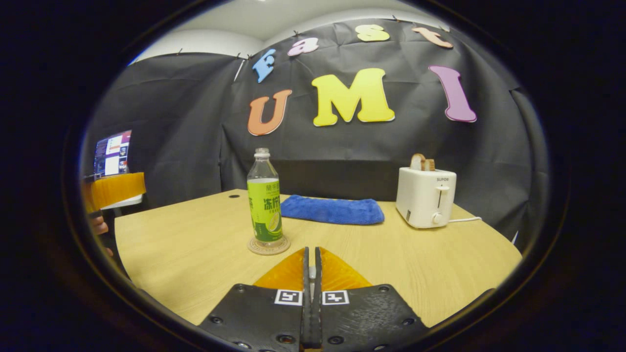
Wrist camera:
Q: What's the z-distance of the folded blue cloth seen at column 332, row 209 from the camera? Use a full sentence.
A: Relative to the camera, the folded blue cloth seen at column 332, row 209 sits at a depth of 0.481m.
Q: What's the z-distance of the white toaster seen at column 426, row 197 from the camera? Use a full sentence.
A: Relative to the camera, the white toaster seen at column 426, row 197 sits at a depth of 0.305m.
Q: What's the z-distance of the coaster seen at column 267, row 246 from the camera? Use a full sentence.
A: Relative to the camera, the coaster seen at column 267, row 246 sits at a depth of 0.274m.
